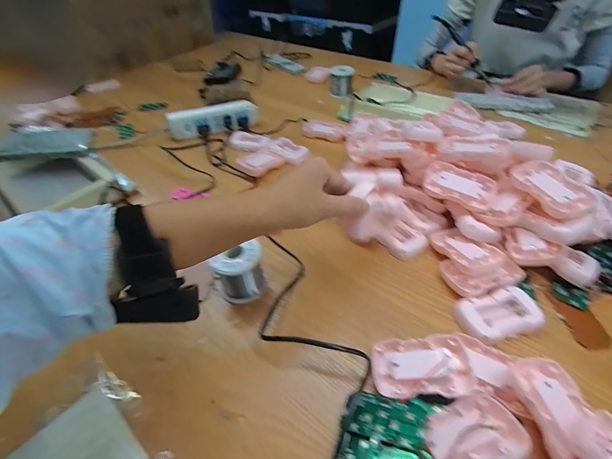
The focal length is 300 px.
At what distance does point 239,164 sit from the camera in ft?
1.892

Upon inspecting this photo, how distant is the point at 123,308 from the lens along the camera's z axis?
244mm

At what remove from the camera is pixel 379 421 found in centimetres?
26.1

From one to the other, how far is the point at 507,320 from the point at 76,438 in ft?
1.465

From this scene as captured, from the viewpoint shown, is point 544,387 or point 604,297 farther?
point 604,297

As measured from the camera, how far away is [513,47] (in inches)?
33.35

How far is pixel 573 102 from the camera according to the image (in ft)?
2.433

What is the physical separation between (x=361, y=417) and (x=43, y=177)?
69.1cm

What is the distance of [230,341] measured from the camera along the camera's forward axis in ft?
1.113

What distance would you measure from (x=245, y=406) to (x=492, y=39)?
1.091m

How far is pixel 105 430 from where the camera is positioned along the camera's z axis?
276 millimetres

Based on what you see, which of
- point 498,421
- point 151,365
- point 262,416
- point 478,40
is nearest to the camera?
point 498,421

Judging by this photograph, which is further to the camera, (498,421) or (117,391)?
(117,391)

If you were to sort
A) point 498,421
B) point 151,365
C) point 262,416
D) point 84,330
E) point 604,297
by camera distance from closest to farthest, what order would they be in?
point 84,330 < point 498,421 < point 262,416 < point 151,365 < point 604,297

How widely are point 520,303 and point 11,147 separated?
89.8 cm

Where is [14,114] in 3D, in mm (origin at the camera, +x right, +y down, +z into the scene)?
(-786, -311, 797)

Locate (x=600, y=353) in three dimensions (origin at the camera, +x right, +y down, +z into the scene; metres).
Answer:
(0.313, 0.131, 0.314)

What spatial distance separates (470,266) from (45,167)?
0.739 meters

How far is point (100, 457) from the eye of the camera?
25.9 cm

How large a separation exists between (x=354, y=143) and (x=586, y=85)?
77.2cm

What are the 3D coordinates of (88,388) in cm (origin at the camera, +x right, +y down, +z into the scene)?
(-22.1, 16.1, 29.9)

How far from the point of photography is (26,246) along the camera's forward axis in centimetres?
19.1

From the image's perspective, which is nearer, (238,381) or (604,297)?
(238,381)
